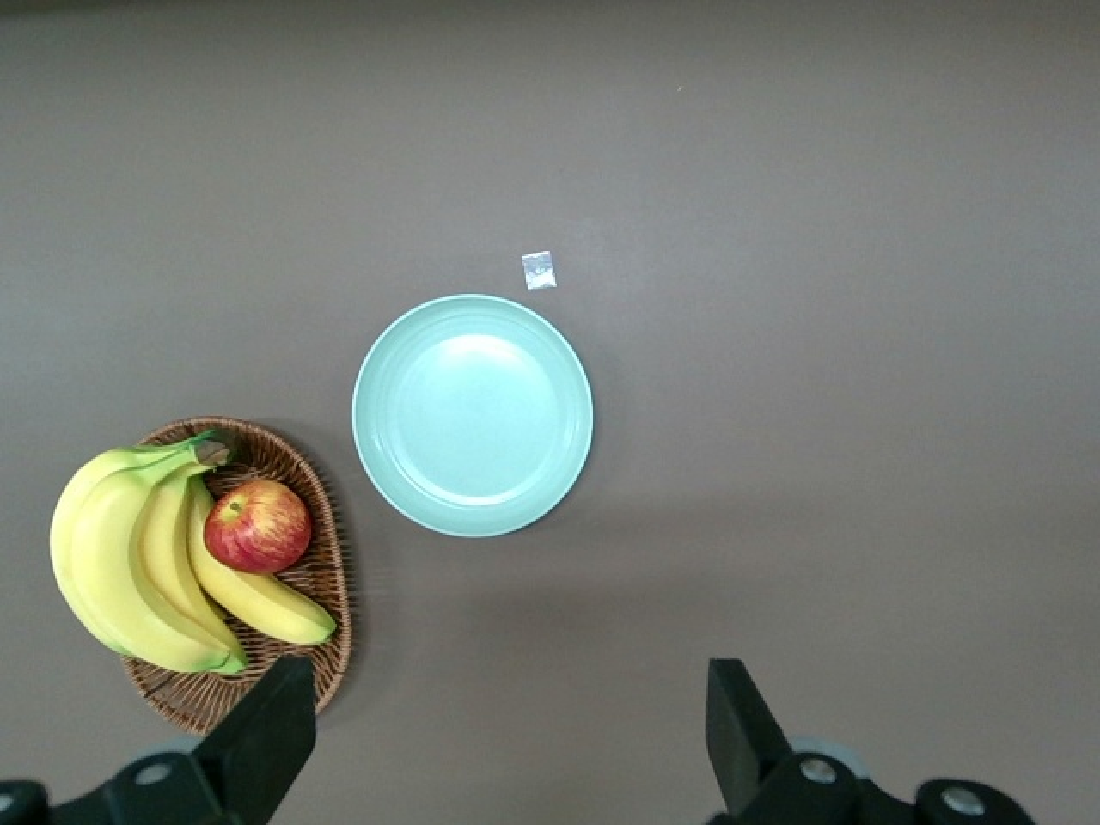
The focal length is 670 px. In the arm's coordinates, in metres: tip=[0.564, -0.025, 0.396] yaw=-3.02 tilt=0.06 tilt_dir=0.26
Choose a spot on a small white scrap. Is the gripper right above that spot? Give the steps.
Small white scrap: at (537, 265)
Spot straight below the gripper: (569, 450)
Gap right in the image ~ -0.025 m
Gap up in the image ~ 0.153 m
Image right, in the arm's axes = (cos(yaw), sin(yaw)) = (cos(-3.02), sin(-3.02)) = (-0.993, -0.121)
Image up, in the arm's axes = (-sin(yaw), cos(yaw)) = (0.121, -0.993)
Move = gap right * image right + gap up * image up = -0.025 * (-0.993, -0.121) + 0.153 * (0.121, -0.993) = (0.043, -0.149) m
New position = tip + move = (0.564, -0.025) + (0.043, -0.149) = (0.607, -0.174) m
Distance to move = sqrt(0.043**2 + (-0.149)**2) = 0.155 m
Lined up (within 0.02 m)? 0.155 >= 0.02, so no
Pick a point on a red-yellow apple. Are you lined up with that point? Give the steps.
Red-yellow apple: at (258, 531)
Spot straight below the gripper: (569, 450)
Gap right in the image ~ -0.240 m
Gap up in the image ~ -0.052 m
Image right, in the arm's axes = (cos(yaw), sin(yaw)) = (cos(-3.02), sin(-3.02)) = (-0.993, -0.121)
Image up, in the arm's axes = (-sin(yaw), cos(yaw)) = (0.121, -0.993)
Move = gap right * image right + gap up * image up = -0.240 * (-0.993, -0.121) + (-0.052) * (0.121, -0.993) = (0.232, 0.081) m
New position = tip + move = (0.564, -0.025) + (0.232, 0.081) = (0.796, 0.056) m
Distance to move = sqrt(0.232**2 + 0.081**2) = 0.246 m
Lined up (within 0.02 m)? 0.246 >= 0.02, so no
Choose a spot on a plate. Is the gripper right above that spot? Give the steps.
Plate: at (471, 403)
Spot straight below the gripper: (569, 450)
Gap right in the image ~ -0.082 m
Gap up in the image ~ 0.040 m
Image right, in the arm's axes = (cos(yaw), sin(yaw)) = (cos(-3.02), sin(-3.02)) = (-0.993, -0.121)
Image up, in the arm's axes = (-sin(yaw), cos(yaw)) = (0.121, -0.993)
Move = gap right * image right + gap up * image up = -0.082 * (-0.993, -0.121) + 0.040 * (0.121, -0.993) = (0.086, -0.030) m
New position = tip + move = (0.564, -0.025) + (0.086, -0.030) = (0.650, -0.055) m
Distance to move = sqrt(0.086**2 + (-0.030)**2) = 0.091 m
Lined up (within 0.02 m)? 0.091 >= 0.02, so no
